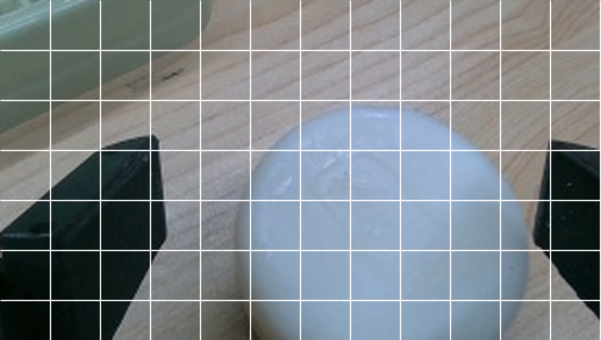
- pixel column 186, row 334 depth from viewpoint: 124 millimetres
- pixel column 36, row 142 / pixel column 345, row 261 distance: 104 millimetres
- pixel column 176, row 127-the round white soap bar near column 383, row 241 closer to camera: the round white soap bar near column 383, row 241
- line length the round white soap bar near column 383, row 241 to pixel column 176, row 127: 80 millimetres
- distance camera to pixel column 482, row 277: 100 millimetres
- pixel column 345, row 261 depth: 100 millimetres
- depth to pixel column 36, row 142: 145 millimetres
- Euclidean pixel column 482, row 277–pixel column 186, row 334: 73 millimetres
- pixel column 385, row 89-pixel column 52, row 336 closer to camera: pixel column 52, row 336
